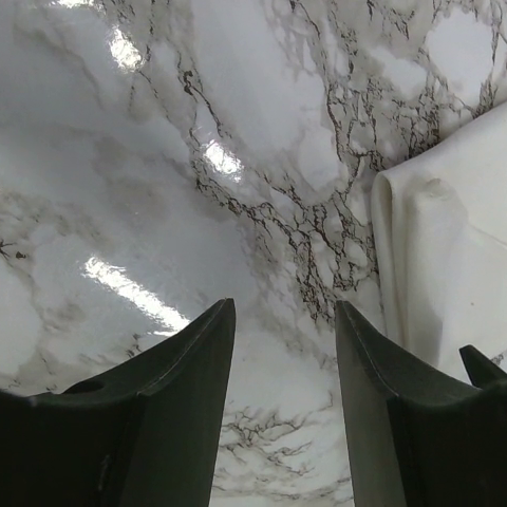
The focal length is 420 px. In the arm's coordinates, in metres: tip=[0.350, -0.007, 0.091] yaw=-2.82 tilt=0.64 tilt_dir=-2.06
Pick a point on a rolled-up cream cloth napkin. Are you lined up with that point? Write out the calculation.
Rolled-up cream cloth napkin: at (500, 224)
Going straight down, the gripper lands at: (218, 238)
Offset right in the image ≈ 0.209 m
Offset up in the image ≈ -0.027 m, ignoring height (the point only appears above the landing spot because of the viewpoint)
Image right, in the arm's axes = (cos(yaw), sin(yaw)) = (cos(-2.82), sin(-2.82)) = (-0.949, -0.316)
Image up, in the arm's axes = (-sin(yaw), cos(yaw)) = (0.316, -0.949)
Move = offset right × image right + offset up × image up = 0.209 × (-0.949, -0.316) + (-0.027) × (0.316, -0.949) = (-0.207, -0.040) m
New position = tip + move = (0.350, -0.007) + (-0.207, -0.040) = (0.143, -0.047) m
Distance to move = √((-0.207)² + (-0.040)²) = 0.211 m
Lined up (within 0.02 m)? 0.211 ≥ 0.02, so no
